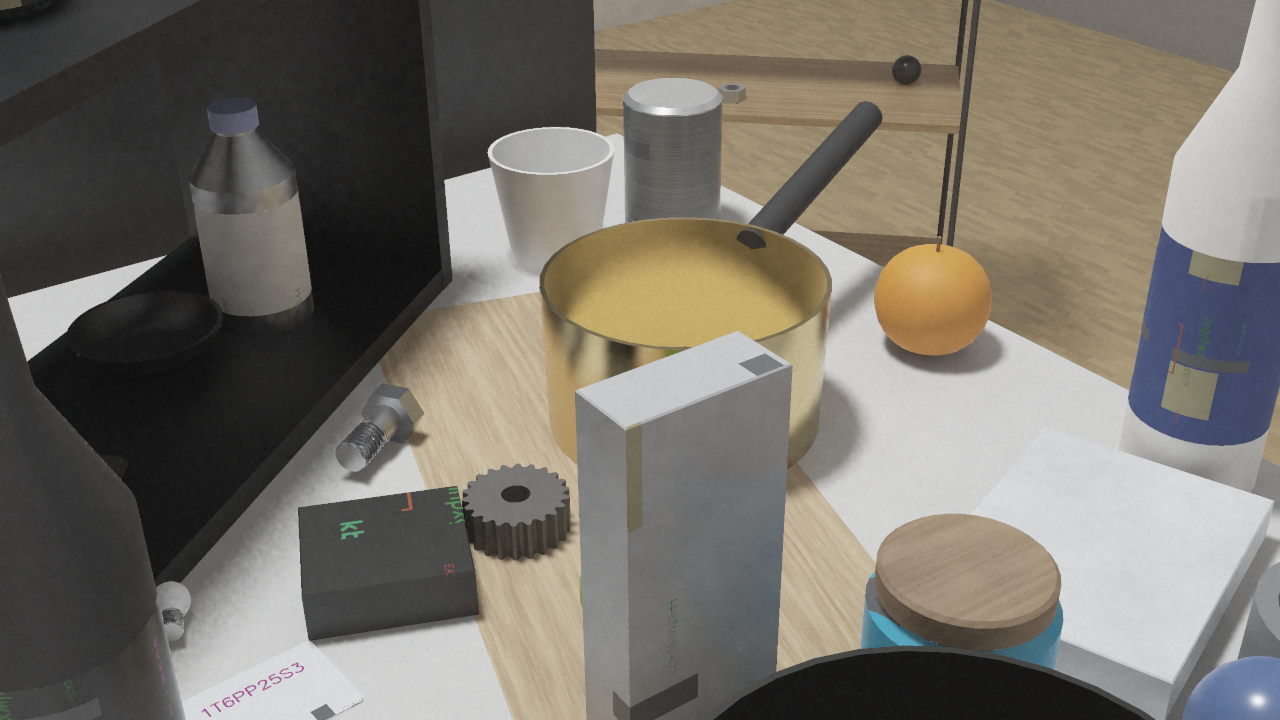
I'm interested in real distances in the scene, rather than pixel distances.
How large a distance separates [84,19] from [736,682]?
0.43 metres

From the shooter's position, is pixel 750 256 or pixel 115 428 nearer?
pixel 115 428

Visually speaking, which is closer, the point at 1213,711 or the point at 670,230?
the point at 1213,711

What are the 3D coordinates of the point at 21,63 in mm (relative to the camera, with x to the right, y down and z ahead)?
(-263, -126, 609)

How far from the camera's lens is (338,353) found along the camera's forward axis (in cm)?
91.6

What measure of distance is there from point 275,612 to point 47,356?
304 millimetres

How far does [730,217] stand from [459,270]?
224 mm

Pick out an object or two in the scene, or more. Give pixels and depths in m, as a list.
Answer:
- box [682,529]: 0.581 m

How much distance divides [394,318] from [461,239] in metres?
0.16

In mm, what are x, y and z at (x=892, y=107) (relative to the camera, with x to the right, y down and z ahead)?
(334, -334, 1891)

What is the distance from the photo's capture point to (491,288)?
103.0 cm

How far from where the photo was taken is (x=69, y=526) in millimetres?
452

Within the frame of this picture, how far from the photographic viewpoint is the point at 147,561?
49.1 cm

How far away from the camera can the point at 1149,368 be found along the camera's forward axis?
0.78m

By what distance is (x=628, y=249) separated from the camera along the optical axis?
2.966 feet

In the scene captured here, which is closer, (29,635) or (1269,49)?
(29,635)

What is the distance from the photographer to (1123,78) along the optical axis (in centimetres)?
364.0

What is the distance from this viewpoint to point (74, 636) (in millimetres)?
459
